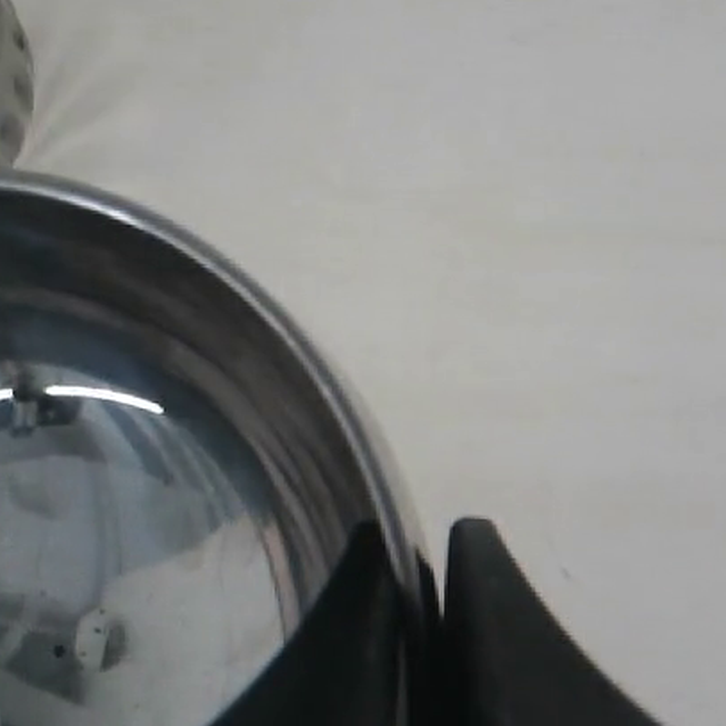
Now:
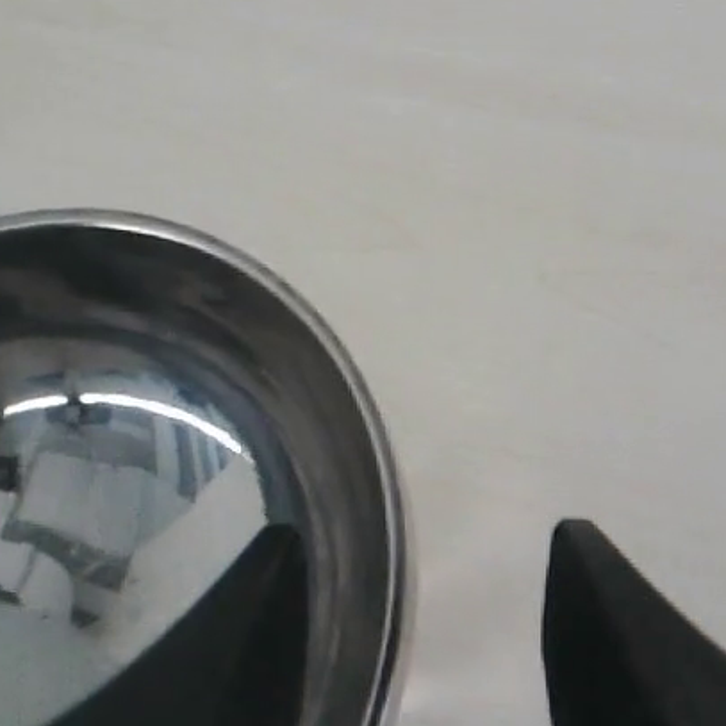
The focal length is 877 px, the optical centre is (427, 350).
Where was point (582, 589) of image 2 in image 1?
on the gripper
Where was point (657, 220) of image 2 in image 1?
out of view
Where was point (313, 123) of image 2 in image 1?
out of view
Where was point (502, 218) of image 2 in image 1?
out of view
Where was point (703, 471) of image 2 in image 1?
out of view
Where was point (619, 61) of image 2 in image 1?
out of view
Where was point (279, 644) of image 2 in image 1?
on the gripper
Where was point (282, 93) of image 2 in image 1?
out of view
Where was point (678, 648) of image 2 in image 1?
on the gripper
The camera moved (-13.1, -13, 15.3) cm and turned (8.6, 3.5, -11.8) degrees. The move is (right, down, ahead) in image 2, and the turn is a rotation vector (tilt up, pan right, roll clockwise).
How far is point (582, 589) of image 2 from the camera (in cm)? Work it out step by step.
Match in image 1: it moves with the camera, so can't triangulate
Depth by eye ≈ 9.7 cm
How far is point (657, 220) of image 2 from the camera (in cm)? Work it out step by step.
Match in image 1: out of view, so can't triangulate
Depth by eye ≈ 22.2 cm
